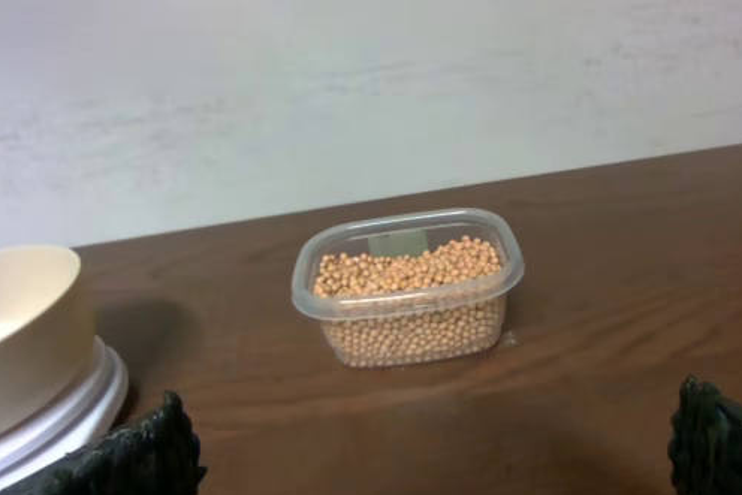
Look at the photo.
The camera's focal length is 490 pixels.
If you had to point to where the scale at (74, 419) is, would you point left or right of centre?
left

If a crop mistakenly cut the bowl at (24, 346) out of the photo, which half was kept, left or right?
right

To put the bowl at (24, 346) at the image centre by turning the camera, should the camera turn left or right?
left

